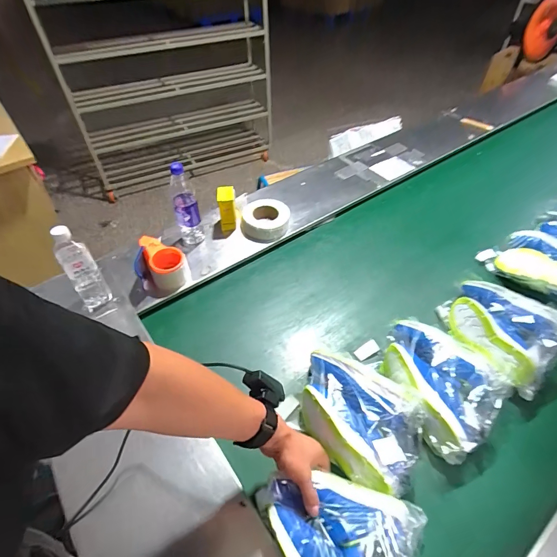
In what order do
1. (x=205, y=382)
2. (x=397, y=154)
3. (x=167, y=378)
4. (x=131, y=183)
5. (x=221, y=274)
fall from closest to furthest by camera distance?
(x=167, y=378) → (x=205, y=382) → (x=221, y=274) → (x=397, y=154) → (x=131, y=183)

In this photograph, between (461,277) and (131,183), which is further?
(131,183)

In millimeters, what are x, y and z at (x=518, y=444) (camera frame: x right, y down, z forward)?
(449, 310, 654)

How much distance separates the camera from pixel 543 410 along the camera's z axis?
68.5 centimetres

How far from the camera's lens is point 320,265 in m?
0.968

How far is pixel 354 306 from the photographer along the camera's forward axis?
0.862 metres

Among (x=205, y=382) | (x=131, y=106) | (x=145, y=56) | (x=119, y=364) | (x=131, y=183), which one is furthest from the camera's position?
(x=131, y=183)

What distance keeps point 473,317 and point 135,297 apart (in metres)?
0.780

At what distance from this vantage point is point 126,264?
3.023 ft

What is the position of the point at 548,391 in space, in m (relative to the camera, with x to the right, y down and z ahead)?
(0.548, 0.230, 0.710)

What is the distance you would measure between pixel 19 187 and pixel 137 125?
1220mm

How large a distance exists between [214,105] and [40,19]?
46.76 inches

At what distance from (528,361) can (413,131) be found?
1.098m

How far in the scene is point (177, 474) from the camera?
2.017 ft

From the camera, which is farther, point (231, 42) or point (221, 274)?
point (231, 42)

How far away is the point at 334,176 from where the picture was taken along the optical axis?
1239 millimetres

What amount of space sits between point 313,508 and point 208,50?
2488mm

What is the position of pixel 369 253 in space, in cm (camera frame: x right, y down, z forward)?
(25.6, -7.1, 98.7)

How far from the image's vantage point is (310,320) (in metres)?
0.835

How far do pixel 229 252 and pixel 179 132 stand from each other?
1.780m

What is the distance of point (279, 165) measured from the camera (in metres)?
2.780

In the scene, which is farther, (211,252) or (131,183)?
(131,183)

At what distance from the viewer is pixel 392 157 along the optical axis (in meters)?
1.326
